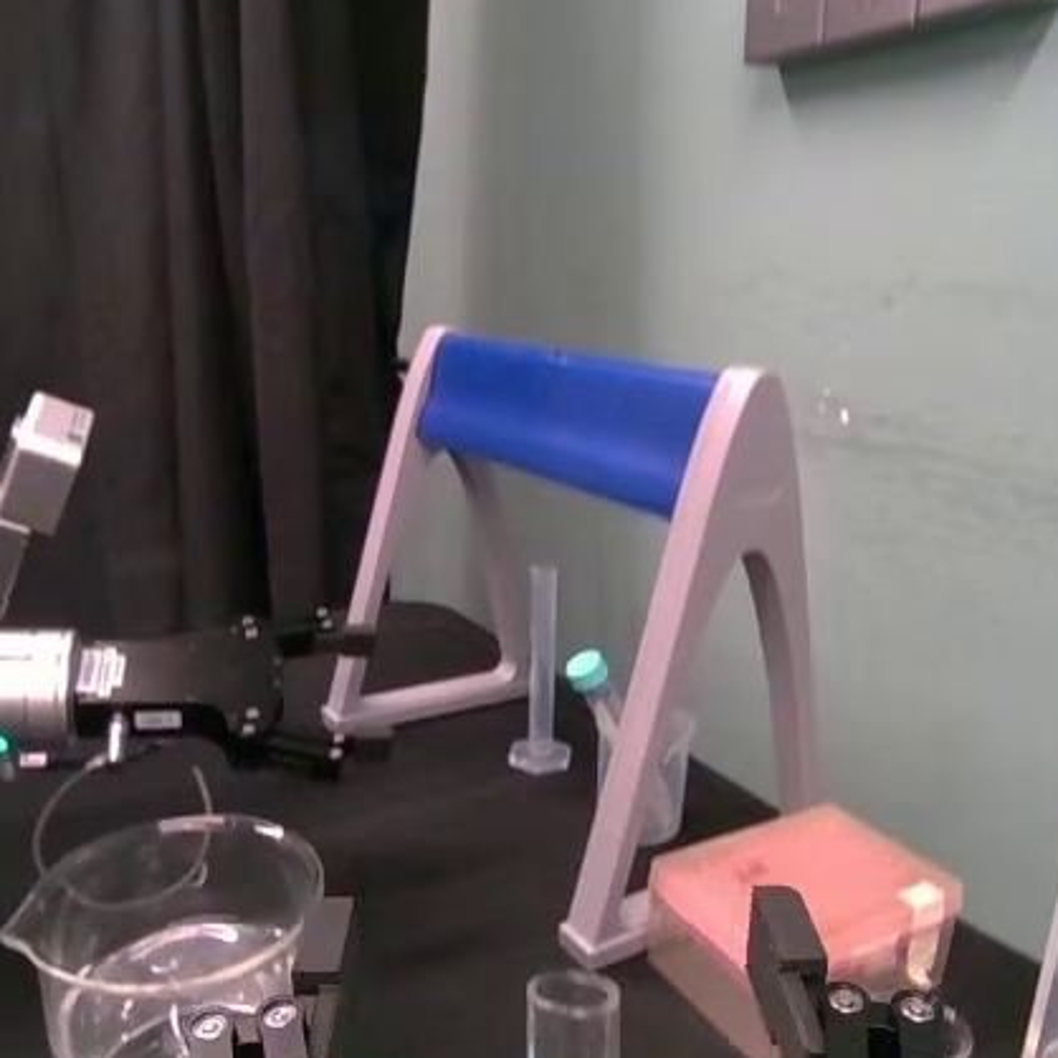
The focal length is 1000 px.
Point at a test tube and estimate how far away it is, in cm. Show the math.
Pixel: (573, 1008)
Edges: (527, 1049), (618, 1049)
Size in the image = 618 - 527 = 91 px
Physical size ≈ 1.7 cm
Depth = focal length × physical size / size in the image = 1000 × 1.7 / 91 = 18.7 cm
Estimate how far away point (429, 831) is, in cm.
58.1
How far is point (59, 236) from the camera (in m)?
1.165
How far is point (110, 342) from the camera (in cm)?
118.4
